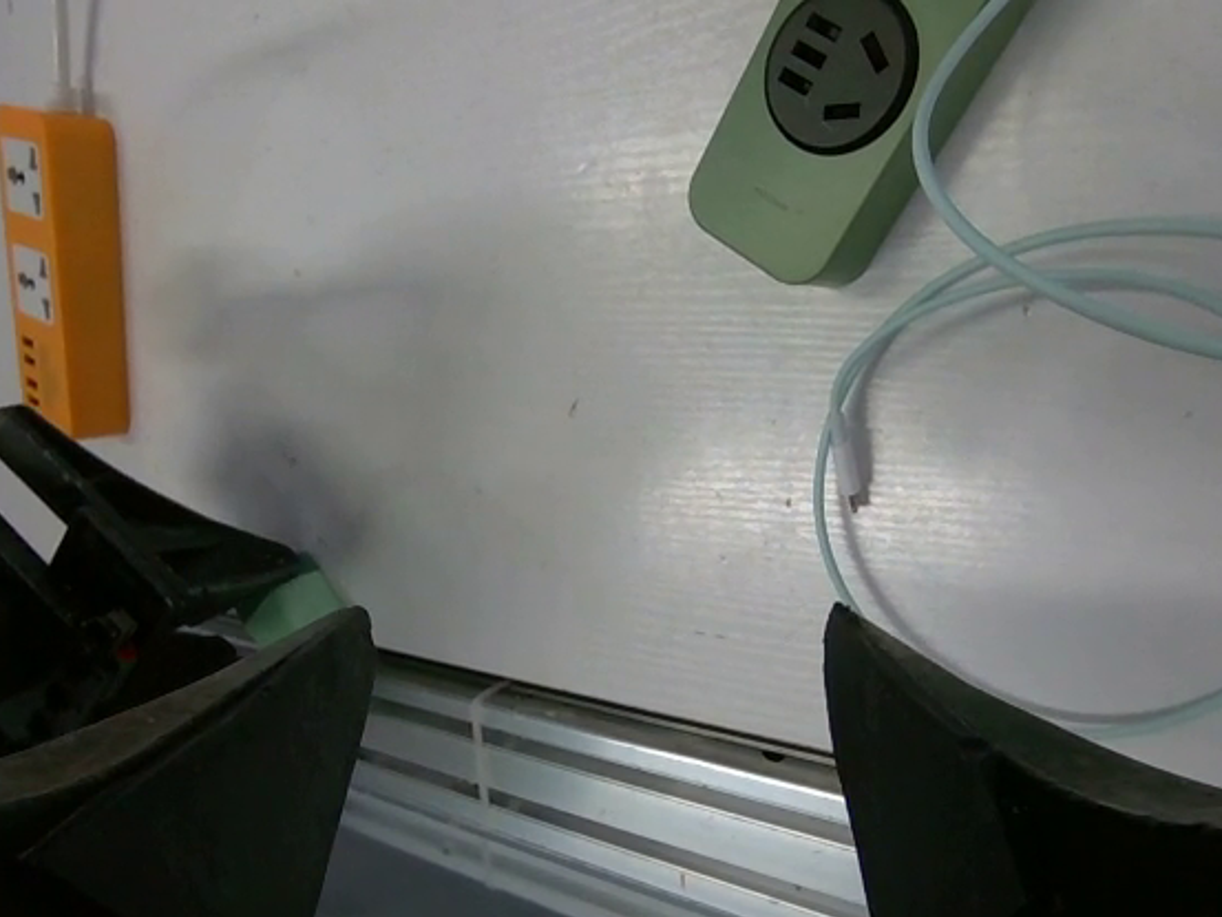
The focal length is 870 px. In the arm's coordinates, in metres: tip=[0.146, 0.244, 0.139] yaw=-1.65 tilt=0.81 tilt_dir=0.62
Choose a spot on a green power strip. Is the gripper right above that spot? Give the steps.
Green power strip: pixel (829, 122)
Spot straight below the gripper: (856, 488)
Error right in the image ~ -0.003 m
Error up in the image ~ 0.094 m
Image right, in the arm's axes = (cos(yaw), sin(yaw)) = (cos(-1.65), sin(-1.65)) = (-0.079, -0.997)
Image up, in the arm's axes = (-sin(yaw), cos(yaw)) = (0.997, -0.079)
Move = error right * image right + error up * image up = -0.003 * (-0.079, -0.997) + 0.094 * (0.997, -0.079) = (0.094, -0.004) m
Target = tip + move = (0.146, 0.244) + (0.094, -0.004) = (0.240, 0.240) m
Distance to move = sqrt(0.094**2 + (-0.004)**2) = 0.094 m
Lined up (within 0.02 m)? 0.094 >= 0.02, so no
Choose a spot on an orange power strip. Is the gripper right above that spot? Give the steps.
Orange power strip: pixel (60, 266)
Spot straight below the gripper: (856, 488)
Error right in the image ~ -0.383 m
Error up in the image ~ 0.063 m
Image right, in the arm's axes = (cos(yaw), sin(yaw)) = (cos(-1.65), sin(-1.65)) = (-0.079, -0.997)
Image up, in the arm's axes = (-sin(yaw), cos(yaw)) = (0.997, -0.079)
Move = error right * image right + error up * image up = -0.383 * (-0.079, -0.997) + 0.063 * (0.997, -0.079) = (0.093, 0.377) m
Target = tip + move = (0.146, 0.244) + (0.093, 0.377) = (0.239, 0.621) m
Distance to move = sqrt(0.093**2 + 0.377**2) = 0.388 m
Lined up (within 0.02 m)? 0.388 >= 0.02, so no
